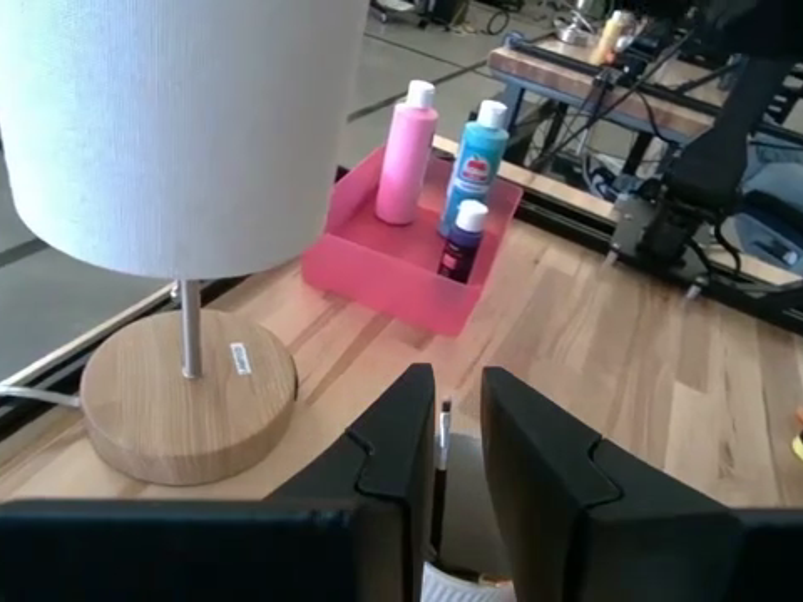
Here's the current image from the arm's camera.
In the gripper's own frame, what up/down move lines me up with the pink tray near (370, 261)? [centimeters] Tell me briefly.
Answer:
It's 7.6 centimetres down in the gripper's frame.
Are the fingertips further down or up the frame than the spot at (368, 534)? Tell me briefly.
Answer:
The fingertips are further up in the frame.
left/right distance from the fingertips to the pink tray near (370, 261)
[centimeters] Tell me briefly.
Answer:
Should be 4.7 centimetres to the left.
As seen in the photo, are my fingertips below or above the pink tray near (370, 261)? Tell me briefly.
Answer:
The fingertips appear below the pink tray near (370, 261) in the photo.
